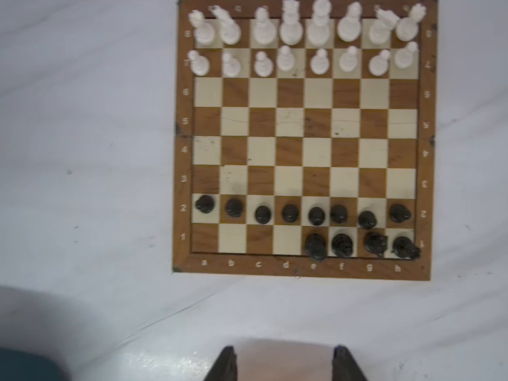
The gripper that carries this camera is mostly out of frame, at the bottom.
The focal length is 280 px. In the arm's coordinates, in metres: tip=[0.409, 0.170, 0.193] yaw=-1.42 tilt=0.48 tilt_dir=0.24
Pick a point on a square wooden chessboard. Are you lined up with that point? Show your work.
Square wooden chessboard: at (299, 267)
Going straight down, the gripper lands at: (288, 263)
Gap right in the image ~ 0.011 m
Gap up in the image ~ -0.004 m
Image right, in the arm's axes = (cos(yaw), sin(yaw)) = (cos(-1.42), sin(-1.42)) = (0.150, -0.989)
Image up, in the arm's axes = (-sin(yaw), cos(yaw)) = (0.989, 0.150)
Move = gap right * image right + gap up * image up = 0.011 * (0.150, -0.989) + (-0.004) * (0.989, 0.150) = (-0.002, -0.011) m
Goal = tip + move = (0.409, 0.170) + (-0.002, -0.011) = (0.407, 0.159) m
Length of the move = sqrt((-0.002)**2 + (-0.011)**2) = 0.011 m
Lined up (within 0.02 m)? 0.011 < 0.02, so yes
